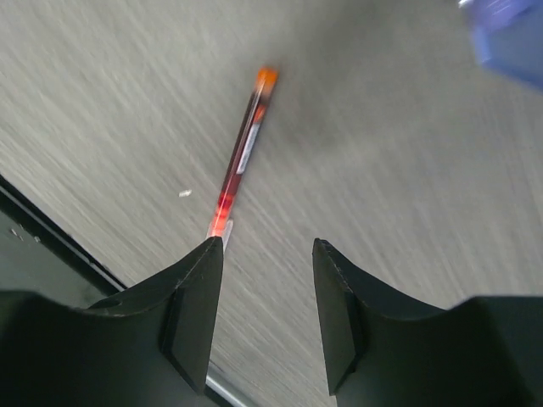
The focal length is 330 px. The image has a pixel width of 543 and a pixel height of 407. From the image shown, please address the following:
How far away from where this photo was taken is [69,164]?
0.207 metres

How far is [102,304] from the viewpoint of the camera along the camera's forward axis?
71mm

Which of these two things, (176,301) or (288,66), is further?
(288,66)

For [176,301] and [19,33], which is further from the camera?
[19,33]

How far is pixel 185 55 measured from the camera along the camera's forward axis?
17.0cm

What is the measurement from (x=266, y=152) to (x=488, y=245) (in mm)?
164

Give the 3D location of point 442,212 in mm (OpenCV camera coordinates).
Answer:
(109, 6, 212)

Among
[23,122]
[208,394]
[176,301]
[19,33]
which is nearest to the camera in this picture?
[176,301]

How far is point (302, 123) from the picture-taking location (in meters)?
0.186

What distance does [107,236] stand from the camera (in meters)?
0.236

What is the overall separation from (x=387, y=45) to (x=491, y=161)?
0.308 feet

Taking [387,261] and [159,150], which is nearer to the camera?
[159,150]

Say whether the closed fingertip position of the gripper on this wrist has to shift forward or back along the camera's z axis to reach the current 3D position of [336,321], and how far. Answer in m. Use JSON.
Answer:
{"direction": "back", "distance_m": 0.056}

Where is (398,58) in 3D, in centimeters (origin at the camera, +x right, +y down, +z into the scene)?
(6.3, -7.3, 16.6)

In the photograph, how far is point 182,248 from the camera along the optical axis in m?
0.239

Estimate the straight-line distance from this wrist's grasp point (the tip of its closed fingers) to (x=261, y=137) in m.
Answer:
0.070

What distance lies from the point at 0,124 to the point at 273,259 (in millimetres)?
189

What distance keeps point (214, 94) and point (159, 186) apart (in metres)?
0.071

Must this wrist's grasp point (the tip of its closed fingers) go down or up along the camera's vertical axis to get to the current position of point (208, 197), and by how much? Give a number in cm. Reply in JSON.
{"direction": "up", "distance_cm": 2.1}

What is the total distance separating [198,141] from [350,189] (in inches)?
3.80

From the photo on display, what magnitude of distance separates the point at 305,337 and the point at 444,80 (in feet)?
0.725

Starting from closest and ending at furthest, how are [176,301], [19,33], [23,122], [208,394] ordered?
[176,301], [19,33], [23,122], [208,394]

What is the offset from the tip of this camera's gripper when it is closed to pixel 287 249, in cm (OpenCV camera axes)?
(1.3, 1.5, 8.5)

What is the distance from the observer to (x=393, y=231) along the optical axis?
0.729 feet

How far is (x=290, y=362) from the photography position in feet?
1.005

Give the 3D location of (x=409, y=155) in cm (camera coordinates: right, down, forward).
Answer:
(8.0, -2.8, 19.3)

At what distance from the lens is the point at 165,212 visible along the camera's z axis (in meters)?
0.223
